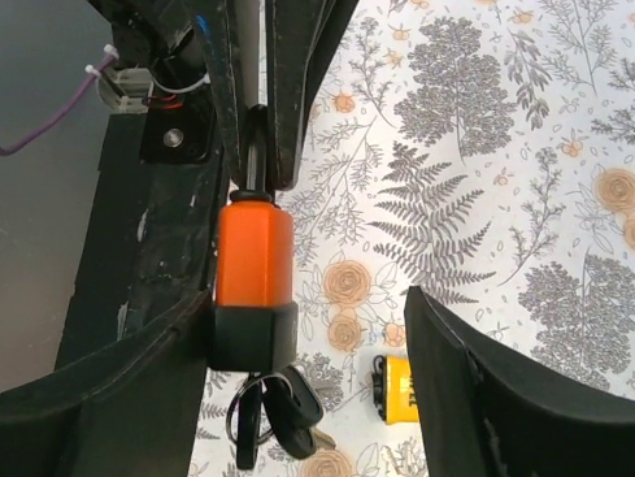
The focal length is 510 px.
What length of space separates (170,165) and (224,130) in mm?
369

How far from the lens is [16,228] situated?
19.19 inches

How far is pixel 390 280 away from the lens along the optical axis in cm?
41.9

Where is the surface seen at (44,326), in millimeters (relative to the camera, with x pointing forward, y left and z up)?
(448, 242, -78)

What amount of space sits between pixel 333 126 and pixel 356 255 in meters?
0.13

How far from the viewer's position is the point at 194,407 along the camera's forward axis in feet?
0.40

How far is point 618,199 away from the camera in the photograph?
0.41 meters

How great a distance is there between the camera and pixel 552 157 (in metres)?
0.43

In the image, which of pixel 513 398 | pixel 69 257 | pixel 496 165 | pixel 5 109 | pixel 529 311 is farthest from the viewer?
pixel 5 109

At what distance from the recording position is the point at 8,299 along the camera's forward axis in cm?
46.3

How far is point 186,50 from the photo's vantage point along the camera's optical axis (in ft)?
1.49

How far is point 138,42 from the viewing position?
415mm

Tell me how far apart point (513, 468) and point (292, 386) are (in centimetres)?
8.0

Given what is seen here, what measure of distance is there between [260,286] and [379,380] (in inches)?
10.65

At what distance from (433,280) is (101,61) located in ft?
1.35

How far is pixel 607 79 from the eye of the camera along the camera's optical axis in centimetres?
45.2

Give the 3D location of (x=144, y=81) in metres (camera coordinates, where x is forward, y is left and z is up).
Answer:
(0.510, 0.174, 0.158)

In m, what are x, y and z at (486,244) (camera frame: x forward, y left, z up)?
(0.418, -0.138, -0.005)

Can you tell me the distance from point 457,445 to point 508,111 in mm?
416

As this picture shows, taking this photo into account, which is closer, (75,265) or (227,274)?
(227,274)

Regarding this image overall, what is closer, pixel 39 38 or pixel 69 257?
pixel 69 257

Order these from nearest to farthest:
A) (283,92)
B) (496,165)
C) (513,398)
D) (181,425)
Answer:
(513,398)
(181,425)
(283,92)
(496,165)

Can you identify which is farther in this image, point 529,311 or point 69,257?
point 69,257
